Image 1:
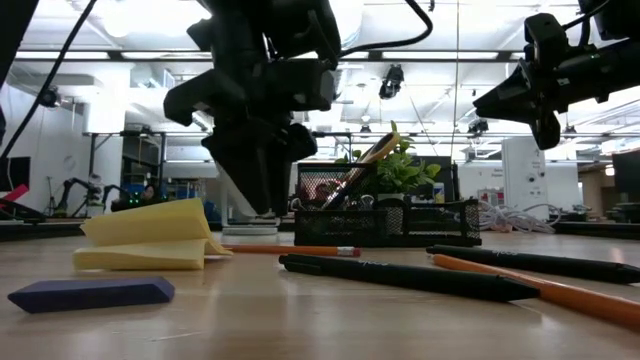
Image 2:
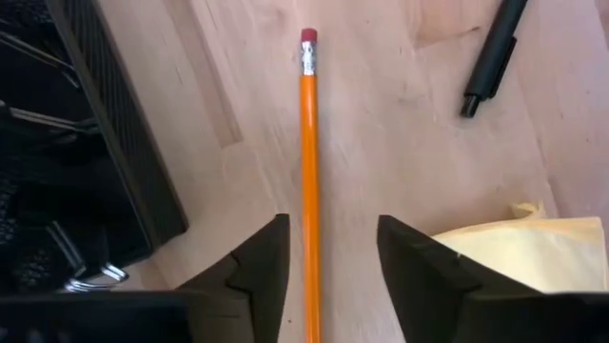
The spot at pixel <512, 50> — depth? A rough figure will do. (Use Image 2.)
About 14 cm.
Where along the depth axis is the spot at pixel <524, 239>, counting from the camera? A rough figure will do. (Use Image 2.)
About 14 cm.
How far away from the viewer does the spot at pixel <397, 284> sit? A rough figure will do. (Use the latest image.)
About 9 cm.
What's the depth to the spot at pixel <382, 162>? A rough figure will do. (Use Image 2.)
About 15 cm.
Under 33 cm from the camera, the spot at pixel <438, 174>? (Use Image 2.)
Yes.
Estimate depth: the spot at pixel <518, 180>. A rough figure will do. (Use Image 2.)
About 15 cm.
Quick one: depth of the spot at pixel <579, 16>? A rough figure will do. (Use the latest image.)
About 15 cm.
